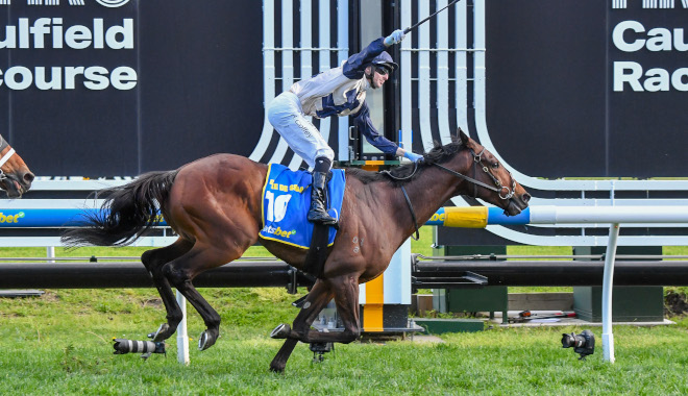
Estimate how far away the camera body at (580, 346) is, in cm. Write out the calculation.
Edge pixels: (561, 342), (595, 342)
Real size ≈ 21.4 cm
Size in pixels = 595 − 561 = 34 px
Focal length ≈ 1800 px
Depth = focal length × real size / size in pixels = 1800 × 21.4 / 34 = 1132.9 cm
